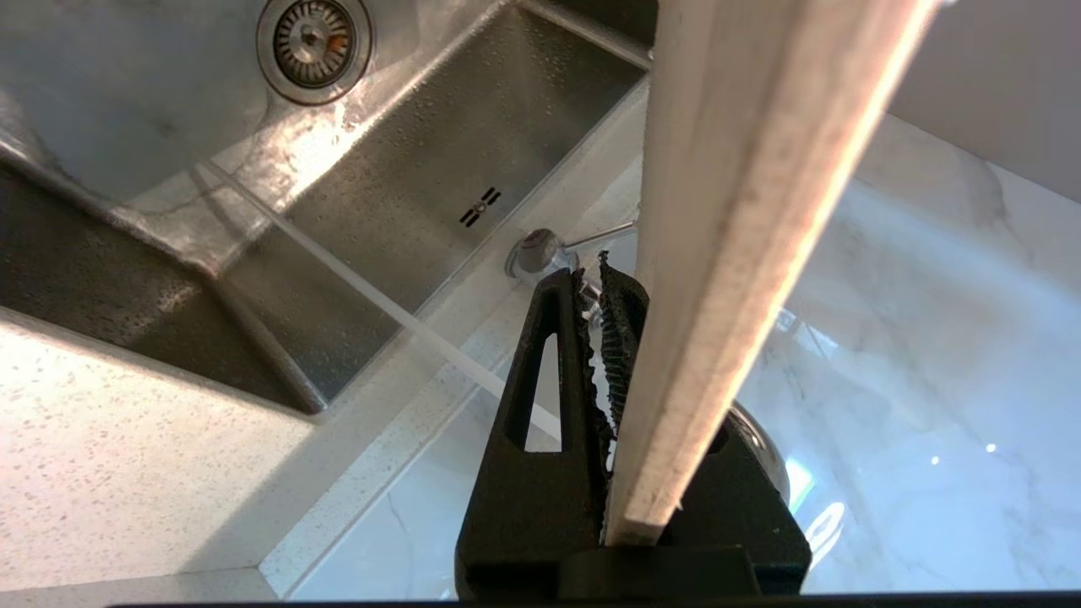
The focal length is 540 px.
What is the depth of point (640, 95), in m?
0.571
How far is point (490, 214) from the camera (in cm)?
55.2
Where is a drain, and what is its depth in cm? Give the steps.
Position in the image: (313, 39)
Endpoints: (258, 52), (370, 52)
Size in the image = 370 - 258 = 112 px
Physical size ≈ 10.9 cm
Distance from the camera = focal length * physical size / size in the image = 540 * 10.9 / 112 = 52.6 cm
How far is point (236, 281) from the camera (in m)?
0.559
